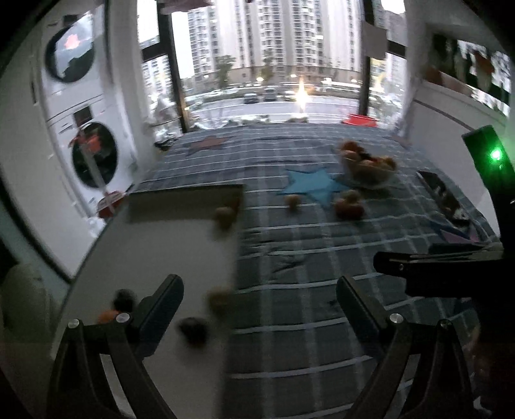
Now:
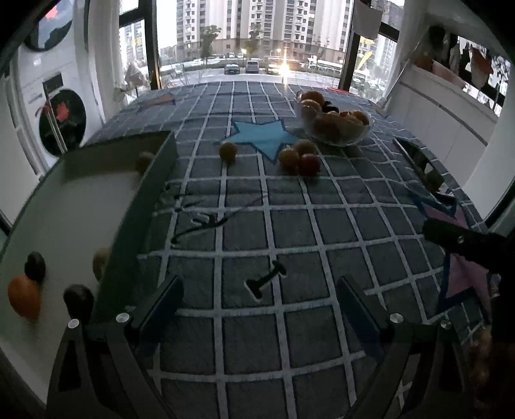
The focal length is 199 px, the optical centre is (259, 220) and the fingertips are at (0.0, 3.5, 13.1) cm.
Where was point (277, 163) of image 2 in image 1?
[332, 211]
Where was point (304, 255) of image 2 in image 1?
[360, 281]
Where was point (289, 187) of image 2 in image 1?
[343, 231]
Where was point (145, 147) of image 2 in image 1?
[221, 198]
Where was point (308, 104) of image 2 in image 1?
[348, 156]
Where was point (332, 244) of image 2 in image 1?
[377, 272]
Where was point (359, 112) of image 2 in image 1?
[389, 158]
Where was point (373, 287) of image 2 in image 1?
[405, 299]
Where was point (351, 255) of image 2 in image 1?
[390, 278]
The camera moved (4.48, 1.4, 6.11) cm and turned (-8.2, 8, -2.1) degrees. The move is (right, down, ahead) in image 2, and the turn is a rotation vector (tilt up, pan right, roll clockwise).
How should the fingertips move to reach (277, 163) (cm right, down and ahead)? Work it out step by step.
Match in image 1: (332, 211)
Lens distortion: too large to triangulate
Estimated depth ≈ 21.7 cm
Right of the camera ≈ 2.1 cm
Down from the camera ≈ -6.4 cm
Offset = (right, down, depth) − fingertips = (2.1, -6.4, 21.7) − (0.0, 3.5, 13.1) = (2.1, -9.9, 8.6) cm
Between the fingers? no
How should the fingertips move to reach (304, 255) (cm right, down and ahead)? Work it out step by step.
Match in image 1: (360, 281)
Lens distortion: too large to triangulate
Estimated depth ≈ 14.5 cm
Right of the camera = (x − centre x) × depth / focal length = (304 − 259) × 14.5 / 199 = 3.3 cm
Down from the camera = (y − centre y) × depth / focal length = (255 − 220) × 14.5 / 199 = 2.6 cm
Offset = (right, down, depth) − fingertips = (3.3, 2.6, 14.5) − (0.0, 3.5, 13.1) = (3.3, -0.9, 1.4) cm
Between the fingers? no
